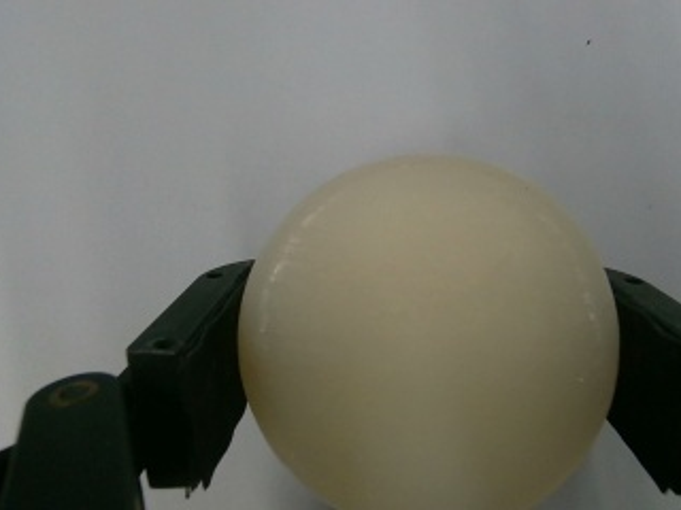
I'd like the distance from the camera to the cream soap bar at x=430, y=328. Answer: Approximately 6.7 centimeters.
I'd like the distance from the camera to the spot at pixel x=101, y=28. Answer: Approximately 12.0 centimeters.
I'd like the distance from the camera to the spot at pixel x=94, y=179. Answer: Approximately 11.8 centimeters.
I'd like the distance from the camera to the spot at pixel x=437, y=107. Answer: Approximately 11.0 centimeters.
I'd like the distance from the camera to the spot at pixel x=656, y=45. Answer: Approximately 10.4 centimeters.
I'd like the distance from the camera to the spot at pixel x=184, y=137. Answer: Approximately 11.7 centimeters.
